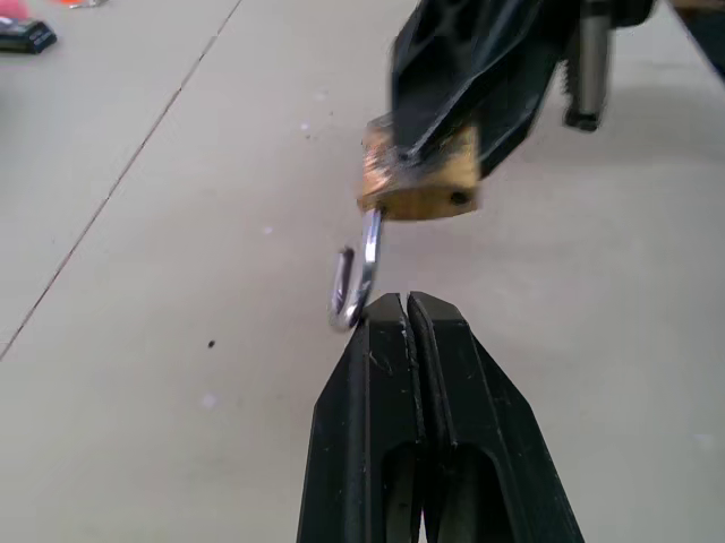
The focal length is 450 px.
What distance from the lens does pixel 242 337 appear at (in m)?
0.20

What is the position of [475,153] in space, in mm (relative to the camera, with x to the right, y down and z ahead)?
(24, -26, 97)

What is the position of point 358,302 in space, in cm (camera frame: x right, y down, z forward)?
(-0.1, 0.6, 8.6)

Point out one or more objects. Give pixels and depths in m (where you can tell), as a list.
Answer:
- silvery shackle [357,278]
- brass padlock [421,187]: 0.098 m

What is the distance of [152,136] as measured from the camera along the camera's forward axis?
0.29 meters

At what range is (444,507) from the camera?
62 mm

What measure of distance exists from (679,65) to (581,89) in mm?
286

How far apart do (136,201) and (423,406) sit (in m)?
0.24

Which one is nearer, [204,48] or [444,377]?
[444,377]

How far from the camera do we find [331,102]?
306mm

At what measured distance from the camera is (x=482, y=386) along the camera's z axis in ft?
0.21

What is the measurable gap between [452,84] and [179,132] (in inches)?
9.62

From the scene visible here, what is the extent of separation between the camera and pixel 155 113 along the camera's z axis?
0.30 metres

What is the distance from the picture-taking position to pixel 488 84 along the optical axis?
97mm

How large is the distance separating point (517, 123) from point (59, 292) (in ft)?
0.72

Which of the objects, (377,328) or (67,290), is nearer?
(377,328)

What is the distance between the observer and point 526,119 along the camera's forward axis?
10.4 cm

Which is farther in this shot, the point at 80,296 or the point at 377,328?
the point at 80,296
